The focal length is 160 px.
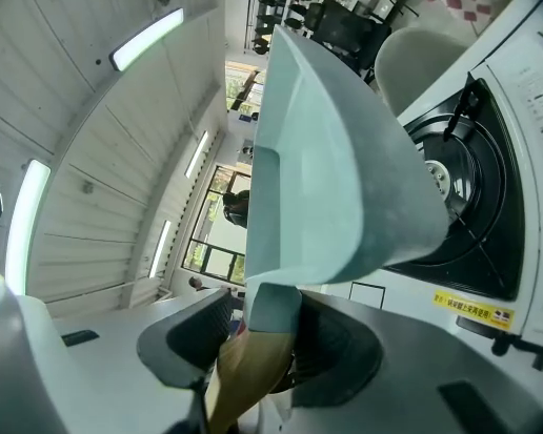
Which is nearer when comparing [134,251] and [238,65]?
[134,251]

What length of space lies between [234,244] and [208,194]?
1666mm

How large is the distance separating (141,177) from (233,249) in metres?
3.124

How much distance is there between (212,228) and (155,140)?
286.1cm

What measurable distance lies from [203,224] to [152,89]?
352.2cm

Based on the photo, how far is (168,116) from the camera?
2.134 metres

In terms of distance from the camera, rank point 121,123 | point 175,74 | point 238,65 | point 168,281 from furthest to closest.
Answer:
point 238,65, point 168,281, point 175,74, point 121,123

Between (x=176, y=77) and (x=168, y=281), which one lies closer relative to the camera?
(x=176, y=77)

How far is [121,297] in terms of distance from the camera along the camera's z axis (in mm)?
2013

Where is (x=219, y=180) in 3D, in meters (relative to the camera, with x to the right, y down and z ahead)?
(-1.554, -1.107, 4.502)

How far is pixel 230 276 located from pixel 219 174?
310.7 centimetres

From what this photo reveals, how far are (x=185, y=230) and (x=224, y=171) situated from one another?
6.871 ft

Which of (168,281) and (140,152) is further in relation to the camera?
(168,281)

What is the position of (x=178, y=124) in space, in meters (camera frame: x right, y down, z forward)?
(-1.806, -1.828, 2.522)

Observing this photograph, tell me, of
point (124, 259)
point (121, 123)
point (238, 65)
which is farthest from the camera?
point (238, 65)

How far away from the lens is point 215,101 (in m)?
3.360

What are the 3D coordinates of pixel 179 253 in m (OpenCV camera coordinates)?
(-2.548, 1.048, 3.937)

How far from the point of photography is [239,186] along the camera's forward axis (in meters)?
4.646

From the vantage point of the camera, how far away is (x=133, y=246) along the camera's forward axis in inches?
87.50

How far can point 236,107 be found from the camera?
4.728 meters

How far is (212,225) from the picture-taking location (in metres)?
4.411

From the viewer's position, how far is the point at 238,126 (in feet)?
15.373

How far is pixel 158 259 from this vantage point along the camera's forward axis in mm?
2602
